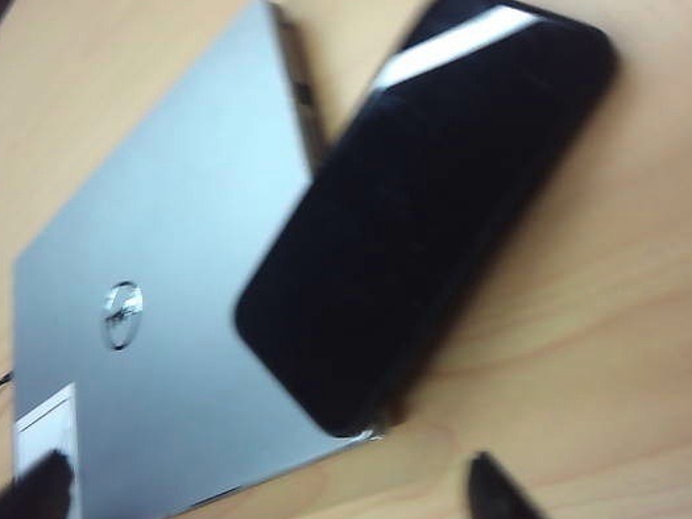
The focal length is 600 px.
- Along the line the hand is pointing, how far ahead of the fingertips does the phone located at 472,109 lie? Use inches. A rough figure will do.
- 6 inches or so.
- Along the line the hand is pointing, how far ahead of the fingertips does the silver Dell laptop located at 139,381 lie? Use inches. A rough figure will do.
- 7 inches or so.
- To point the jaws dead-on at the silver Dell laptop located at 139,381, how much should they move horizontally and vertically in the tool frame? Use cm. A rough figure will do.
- It's 10 centimetres to the left and 15 centimetres down in the gripper's frame.
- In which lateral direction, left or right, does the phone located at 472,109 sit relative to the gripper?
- Looks like right.
